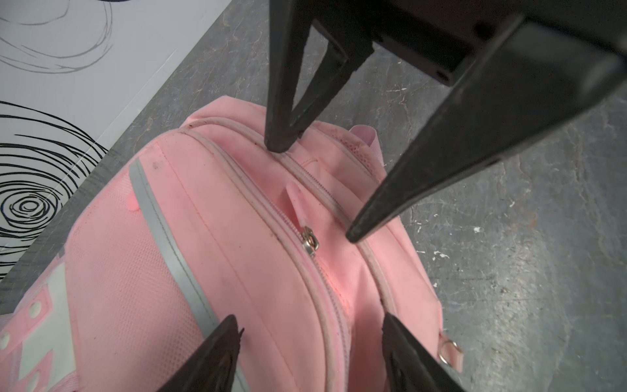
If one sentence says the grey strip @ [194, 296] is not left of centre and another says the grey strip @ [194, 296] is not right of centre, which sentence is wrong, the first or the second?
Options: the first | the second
the first

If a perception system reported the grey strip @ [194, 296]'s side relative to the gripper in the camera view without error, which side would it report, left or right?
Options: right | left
left

